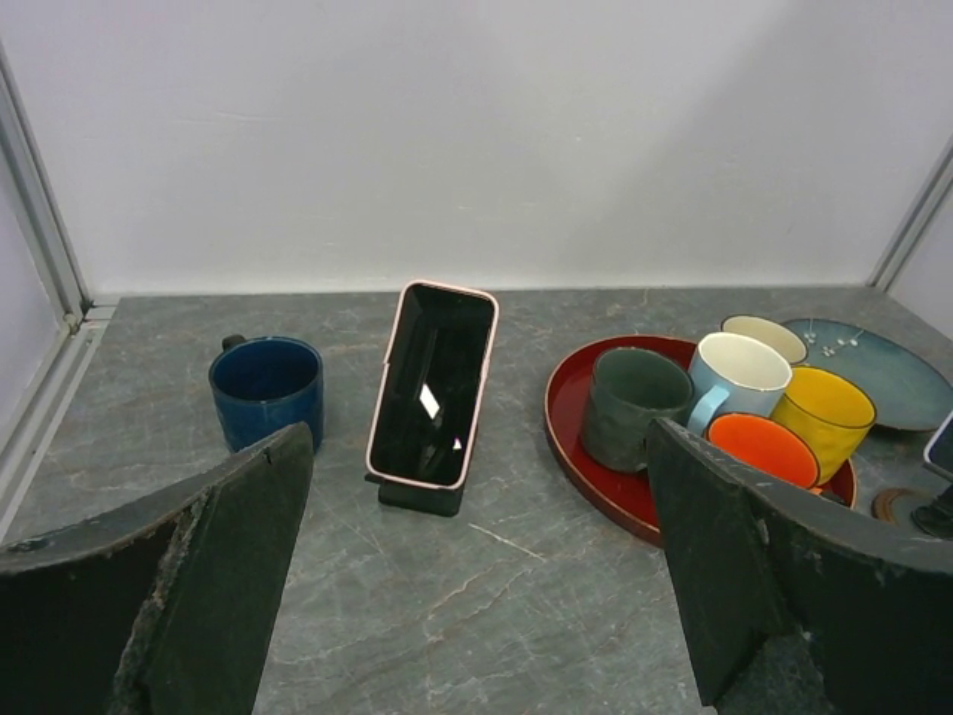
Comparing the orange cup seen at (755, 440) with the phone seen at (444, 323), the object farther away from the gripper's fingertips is the orange cup.
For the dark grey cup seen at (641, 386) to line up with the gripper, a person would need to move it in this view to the left.
